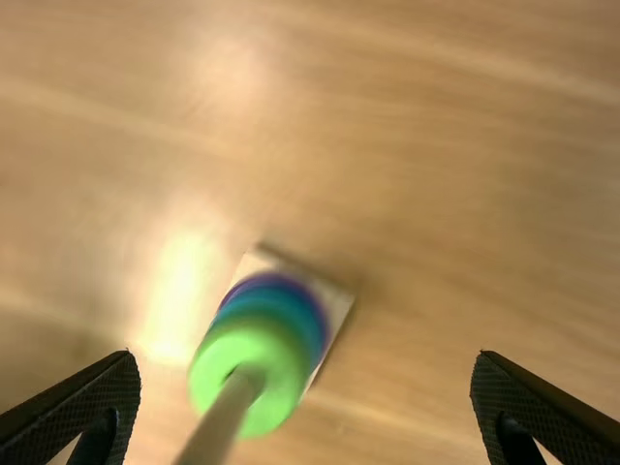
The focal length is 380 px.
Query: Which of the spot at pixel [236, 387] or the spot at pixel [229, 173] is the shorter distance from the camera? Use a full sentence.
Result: Of the two, the spot at pixel [236, 387] and the spot at pixel [229, 173], the one nearest the camera is the spot at pixel [236, 387].
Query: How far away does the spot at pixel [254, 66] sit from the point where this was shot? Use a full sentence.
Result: From the lens, the spot at pixel [254, 66] is about 27.9 centimetres away.
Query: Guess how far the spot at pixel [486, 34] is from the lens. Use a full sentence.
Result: The range from the camera to the spot at pixel [486, 34] is 26.7 centimetres.
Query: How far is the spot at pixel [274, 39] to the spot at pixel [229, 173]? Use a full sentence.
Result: The segment joining the spot at pixel [274, 39] and the spot at pixel [229, 173] has a length of 10.5 centimetres.
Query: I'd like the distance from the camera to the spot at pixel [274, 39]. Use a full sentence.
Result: The distance from the camera to the spot at pixel [274, 39] is 27.7 centimetres.
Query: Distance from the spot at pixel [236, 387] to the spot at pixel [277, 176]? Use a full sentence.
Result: Measured point to point, the spot at pixel [277, 176] and the spot at pixel [236, 387] are 16.6 centimetres apart.
